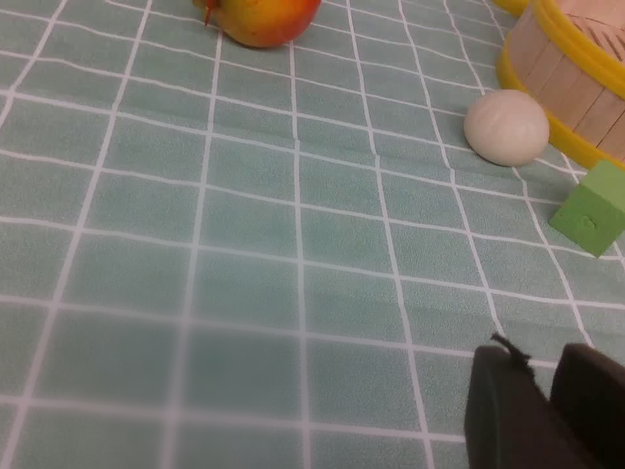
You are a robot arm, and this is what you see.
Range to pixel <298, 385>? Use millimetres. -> roughly 224mm
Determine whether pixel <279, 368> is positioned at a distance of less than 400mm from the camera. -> yes
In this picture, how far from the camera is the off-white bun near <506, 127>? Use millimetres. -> roughly 358mm
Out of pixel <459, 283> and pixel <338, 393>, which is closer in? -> pixel <338, 393>
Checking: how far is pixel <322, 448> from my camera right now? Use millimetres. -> roughly 209mm
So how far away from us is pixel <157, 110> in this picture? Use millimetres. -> roughly 310mm
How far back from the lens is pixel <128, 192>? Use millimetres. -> roughly 265mm
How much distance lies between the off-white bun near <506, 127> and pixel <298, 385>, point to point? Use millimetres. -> roughly 219mm
